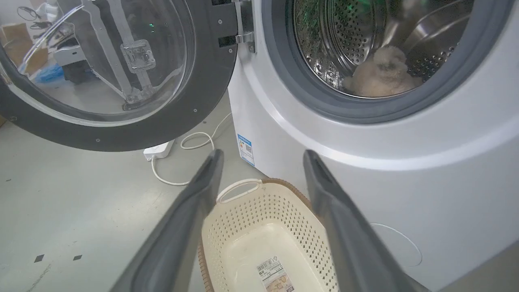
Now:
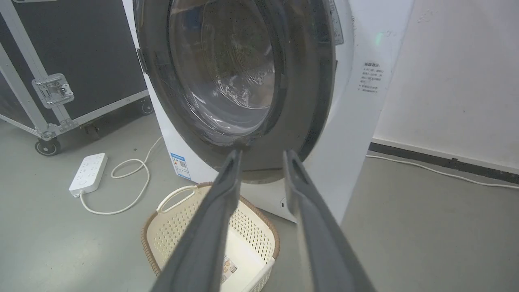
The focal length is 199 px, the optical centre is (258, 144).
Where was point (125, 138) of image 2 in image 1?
hidden
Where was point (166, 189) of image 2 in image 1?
[228, 170]
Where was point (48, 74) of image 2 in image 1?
[135, 39]
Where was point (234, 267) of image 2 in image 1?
[291, 287]
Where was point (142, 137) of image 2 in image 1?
[212, 110]
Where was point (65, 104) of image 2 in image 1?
[147, 71]
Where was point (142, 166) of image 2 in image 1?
[208, 141]
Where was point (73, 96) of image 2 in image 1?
[156, 63]
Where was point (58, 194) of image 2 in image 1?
[134, 155]
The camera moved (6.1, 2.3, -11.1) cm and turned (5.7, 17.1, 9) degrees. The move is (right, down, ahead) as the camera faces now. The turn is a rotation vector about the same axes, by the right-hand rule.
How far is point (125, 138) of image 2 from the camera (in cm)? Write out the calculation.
Same point in image 1: hidden, so can't triangulate
Estimated depth ≈ 111.0 cm
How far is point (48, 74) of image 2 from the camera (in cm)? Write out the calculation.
Same point in image 1: (135, 39)
Lens distortion: too large to triangulate
Estimated depth ≈ 79.6 cm
